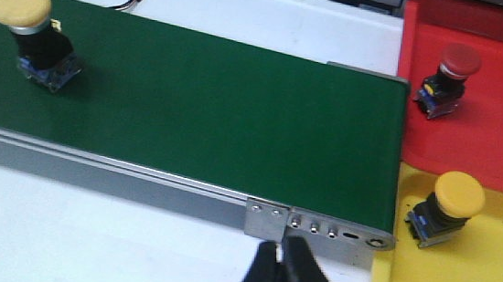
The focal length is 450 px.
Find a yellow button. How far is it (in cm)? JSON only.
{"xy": [459, 192], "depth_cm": 34.0}
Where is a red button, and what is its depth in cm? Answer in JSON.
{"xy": [461, 59], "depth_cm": 41.7}
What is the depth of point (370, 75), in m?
0.41
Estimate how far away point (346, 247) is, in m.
0.39
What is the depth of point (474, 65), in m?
0.41
